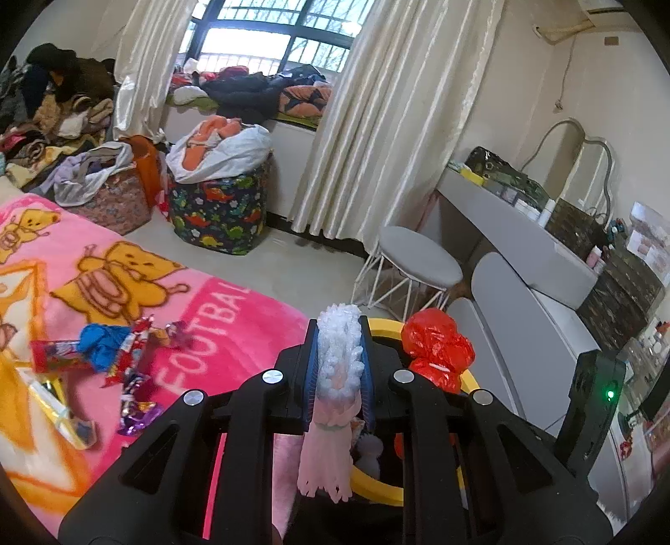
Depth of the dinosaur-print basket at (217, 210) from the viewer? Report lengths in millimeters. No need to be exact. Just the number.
1022

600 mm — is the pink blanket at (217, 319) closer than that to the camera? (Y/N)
Y

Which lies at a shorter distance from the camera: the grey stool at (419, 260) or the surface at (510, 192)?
grey stool at (419, 260)

